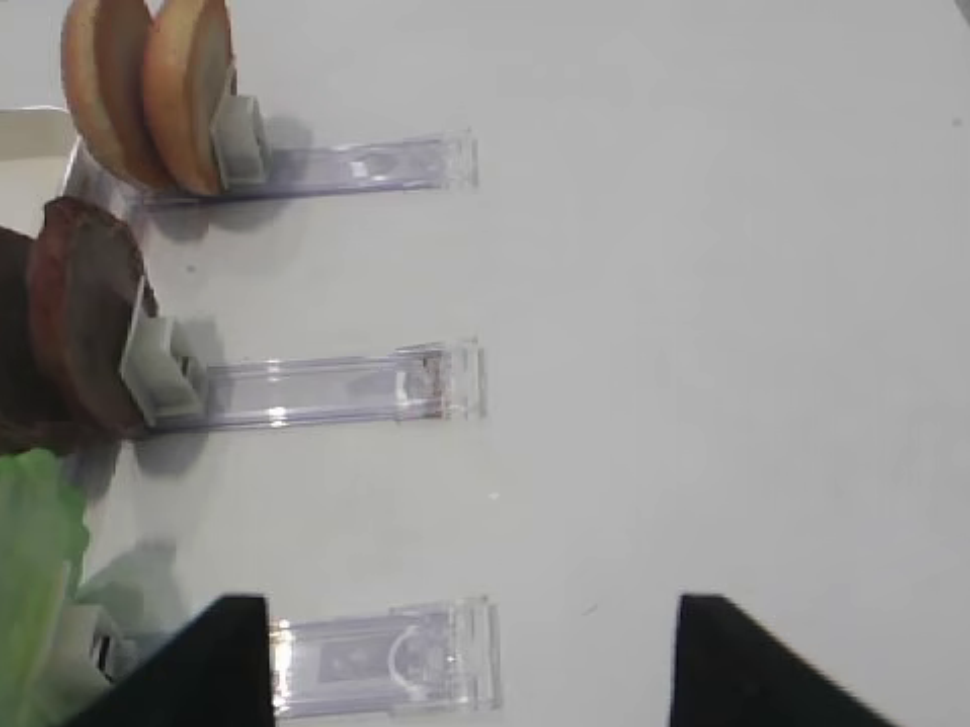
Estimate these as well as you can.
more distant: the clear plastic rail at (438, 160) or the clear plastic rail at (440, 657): The clear plastic rail at (438, 160).
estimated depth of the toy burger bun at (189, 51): 430 millimeters.
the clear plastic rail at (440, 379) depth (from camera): 421 millimeters.
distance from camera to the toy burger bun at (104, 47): 417 millimeters.
